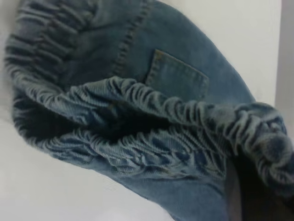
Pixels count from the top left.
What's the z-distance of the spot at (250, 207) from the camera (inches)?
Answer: 3.3 in
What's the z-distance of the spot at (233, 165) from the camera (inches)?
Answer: 4.5 in
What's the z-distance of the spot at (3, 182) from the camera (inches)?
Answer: 8.3 in
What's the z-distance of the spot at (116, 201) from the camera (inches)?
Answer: 12.0 in
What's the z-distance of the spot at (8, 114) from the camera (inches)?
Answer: 7.8 in
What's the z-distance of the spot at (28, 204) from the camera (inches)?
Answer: 9.1 in
